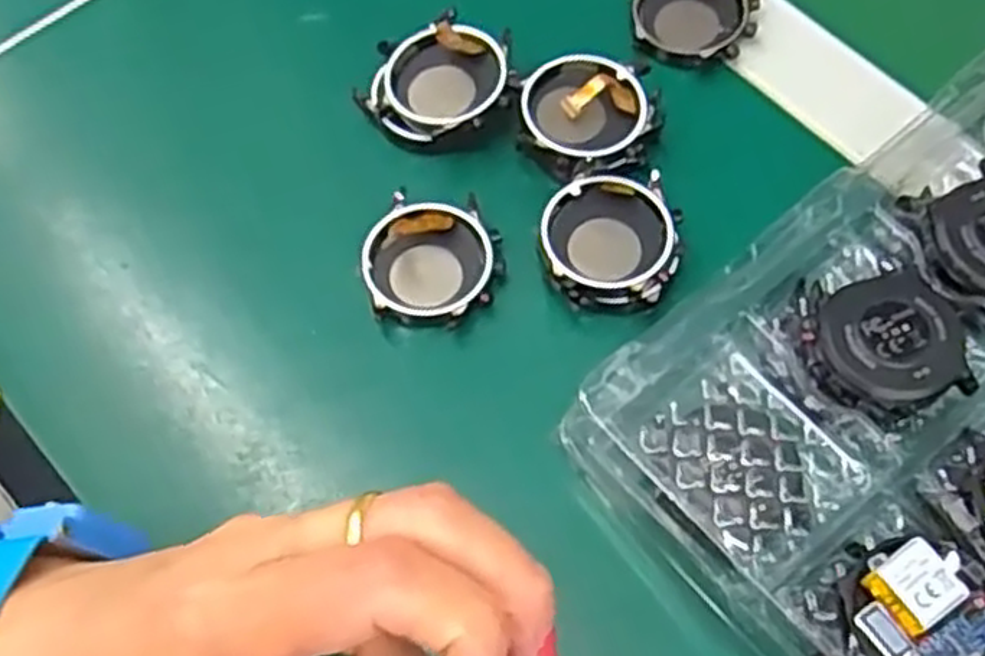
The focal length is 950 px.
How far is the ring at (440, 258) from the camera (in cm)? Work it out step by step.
Edges: (359, 258), (502, 258)
True size ≈ 5.0 cm
Apparent size = 502 - 359 = 143 px
Distance from the camera = focal length × true size / apparent size = 950 × 5.0 / 143 = 33.2 cm
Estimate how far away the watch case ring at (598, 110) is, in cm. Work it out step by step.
Edges: (518, 117), (662, 117)
True size ≈ 5.2 cm
Apparent size = 662 - 518 = 144 px
Distance from the camera = focal length × true size / apparent size = 950 × 5.2 / 144 = 34.3 cm
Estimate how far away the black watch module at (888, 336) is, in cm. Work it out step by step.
Edges: (809, 373), (964, 323)
True size ≈ 5.1 cm
Apparent size = √((964 - 809)² + (373 - 323)²) = 163 px
Distance from the camera = focal length × true size / apparent size = 950 × 5.1 / 163 = 29.7 cm
